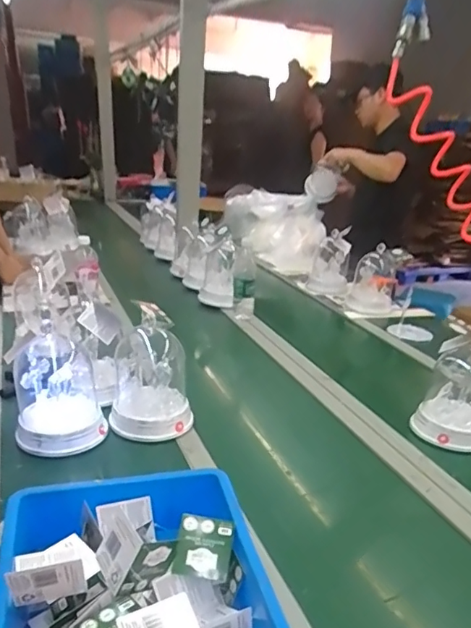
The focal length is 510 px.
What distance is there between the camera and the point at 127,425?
89.0cm

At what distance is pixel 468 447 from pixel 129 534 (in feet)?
2.338

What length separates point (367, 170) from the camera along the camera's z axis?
2264 millimetres

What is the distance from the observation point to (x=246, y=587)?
522mm

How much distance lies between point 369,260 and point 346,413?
78.1cm

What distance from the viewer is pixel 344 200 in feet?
8.871

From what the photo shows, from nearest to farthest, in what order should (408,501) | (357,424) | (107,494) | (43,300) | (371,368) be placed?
(107,494) < (408,501) < (357,424) < (43,300) < (371,368)

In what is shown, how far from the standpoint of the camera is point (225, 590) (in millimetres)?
538

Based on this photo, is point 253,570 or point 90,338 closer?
point 253,570

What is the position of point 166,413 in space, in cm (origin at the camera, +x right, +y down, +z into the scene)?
(-12.5, 18.8, 90.3)

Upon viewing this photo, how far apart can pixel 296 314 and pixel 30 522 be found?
1.732 m

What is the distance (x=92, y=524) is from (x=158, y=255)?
5.867 feet

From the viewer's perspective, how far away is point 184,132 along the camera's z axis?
2.097 meters

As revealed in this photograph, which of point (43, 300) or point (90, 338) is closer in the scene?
point (90, 338)

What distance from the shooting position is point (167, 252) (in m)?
2.229

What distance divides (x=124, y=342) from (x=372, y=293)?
1063 mm

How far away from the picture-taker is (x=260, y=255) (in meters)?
2.429

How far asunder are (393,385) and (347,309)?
0.305 m

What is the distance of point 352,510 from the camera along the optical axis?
86.2cm

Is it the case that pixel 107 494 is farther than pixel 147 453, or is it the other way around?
pixel 147 453

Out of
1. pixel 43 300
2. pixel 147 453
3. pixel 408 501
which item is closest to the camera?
pixel 408 501

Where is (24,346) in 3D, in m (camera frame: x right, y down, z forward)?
(-0.349, 0.064, 0.855)

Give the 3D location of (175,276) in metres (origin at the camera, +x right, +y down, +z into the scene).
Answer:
(-0.227, -0.112, 2.017)
